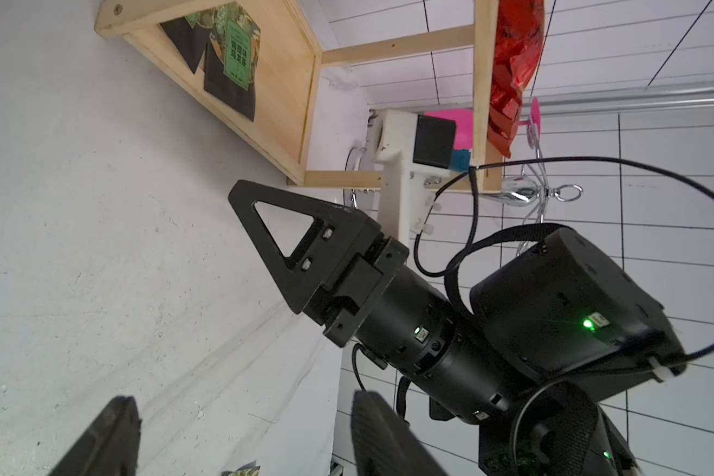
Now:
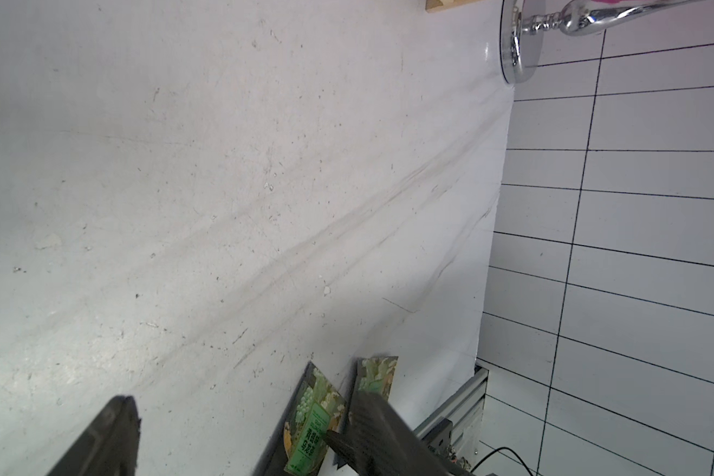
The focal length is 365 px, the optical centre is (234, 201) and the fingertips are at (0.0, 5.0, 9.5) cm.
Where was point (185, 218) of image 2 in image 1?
[87, 371]
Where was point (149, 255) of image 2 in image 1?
[54, 406]
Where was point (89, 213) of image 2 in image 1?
[11, 378]
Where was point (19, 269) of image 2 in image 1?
out of view
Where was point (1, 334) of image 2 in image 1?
out of view
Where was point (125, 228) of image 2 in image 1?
[37, 386]
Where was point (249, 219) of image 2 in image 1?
[140, 363]
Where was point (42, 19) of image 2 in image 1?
[1, 238]
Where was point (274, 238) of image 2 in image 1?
[159, 376]
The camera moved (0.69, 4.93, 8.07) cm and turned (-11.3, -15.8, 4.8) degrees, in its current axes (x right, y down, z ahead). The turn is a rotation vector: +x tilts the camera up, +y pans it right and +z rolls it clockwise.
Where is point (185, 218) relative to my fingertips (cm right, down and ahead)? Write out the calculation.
Same point in image 1: (87, 371)
Lens distortion: small, but non-square pixels can throw off triangulation
Depth ≈ 18.9 cm
Right of the camera = (x - centre x) × depth / focal length = (185 - 234) × 18.9 / 365 = -2.5 cm
Down from the camera = (y - centre y) × depth / focal length = (218 - 201) × 18.9 / 365 = 0.9 cm
From the fingertips = (right, down, depth) - fingertips = (-2.5, 0.9, 18.9) - (0.0, 5.0, 9.5) = (-2.5, -4.1, 9.4) cm
Between the fingers? no
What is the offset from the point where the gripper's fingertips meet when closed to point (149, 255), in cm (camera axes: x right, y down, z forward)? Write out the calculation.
Same point in image 1: (54, 406)
Lens distortion: small, but non-square pixels can throw off triangulation
Depth ≈ 17.7 cm
Right of the camera ≈ -4.1 cm
Down from the camera ≈ 2.4 cm
From the fingertips = (right, down, depth) - fingertips = (-4.1, 2.4, 17.7) - (0.0, 5.0, 9.5) = (-4.1, -2.6, 8.2) cm
Between the fingers? no
